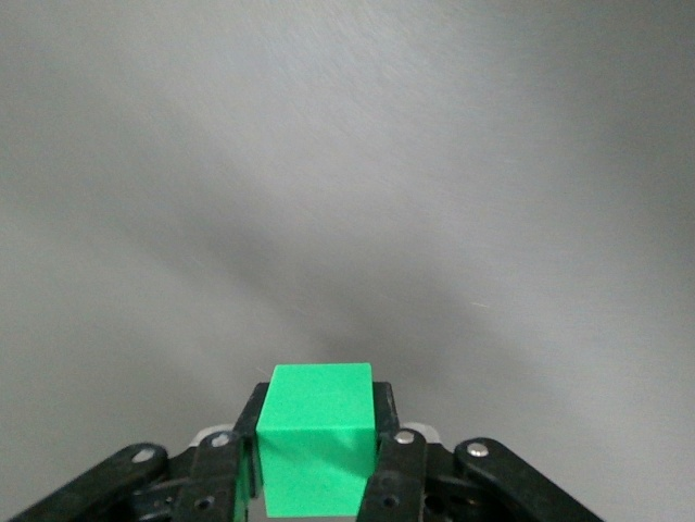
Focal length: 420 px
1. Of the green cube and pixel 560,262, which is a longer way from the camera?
Pixel 560,262.
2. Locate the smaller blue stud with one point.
I don't see the smaller blue stud anywhere in the frame.
